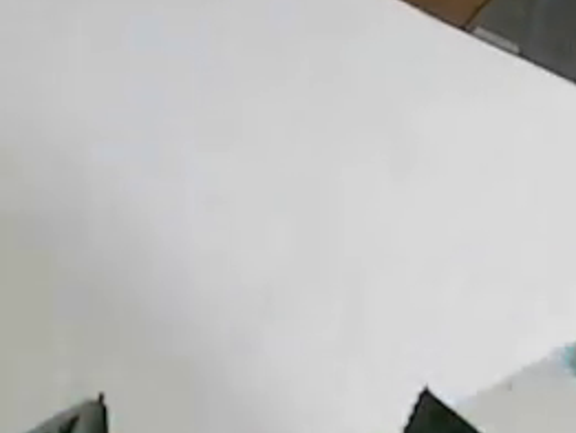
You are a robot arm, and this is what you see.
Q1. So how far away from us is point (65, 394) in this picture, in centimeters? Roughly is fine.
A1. The camera is 34 centimeters from point (65, 394).

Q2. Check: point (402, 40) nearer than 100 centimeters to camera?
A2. Yes.

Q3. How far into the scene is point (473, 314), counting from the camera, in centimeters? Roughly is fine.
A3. The depth is 43 centimeters.

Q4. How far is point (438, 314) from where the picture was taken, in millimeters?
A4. Estimated at 418 millimeters.

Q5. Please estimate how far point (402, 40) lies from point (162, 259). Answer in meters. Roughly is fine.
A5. Best guess: 0.18 meters.

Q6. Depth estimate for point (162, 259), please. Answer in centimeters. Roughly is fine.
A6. 38 centimeters or so.

